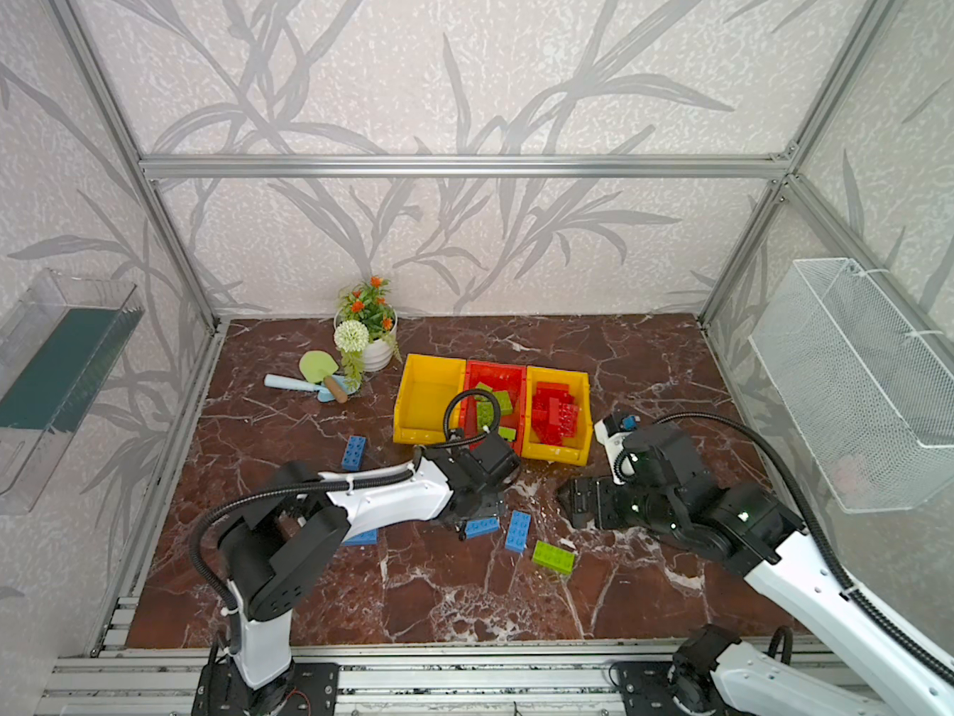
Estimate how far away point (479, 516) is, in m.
0.811
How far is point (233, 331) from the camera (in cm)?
121.3
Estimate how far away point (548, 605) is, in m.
0.829
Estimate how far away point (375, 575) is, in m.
0.861
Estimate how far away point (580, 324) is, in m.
1.225
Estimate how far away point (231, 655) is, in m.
0.648
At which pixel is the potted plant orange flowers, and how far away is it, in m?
(365, 329), 1.010 m
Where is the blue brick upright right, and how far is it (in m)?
(515, 540), 0.881 m
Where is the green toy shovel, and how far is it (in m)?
(316, 367), 1.135 m
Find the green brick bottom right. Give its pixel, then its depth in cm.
(547, 554), 86.6 cm
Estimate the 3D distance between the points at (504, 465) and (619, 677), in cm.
35.7
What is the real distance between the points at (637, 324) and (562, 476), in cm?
46.0
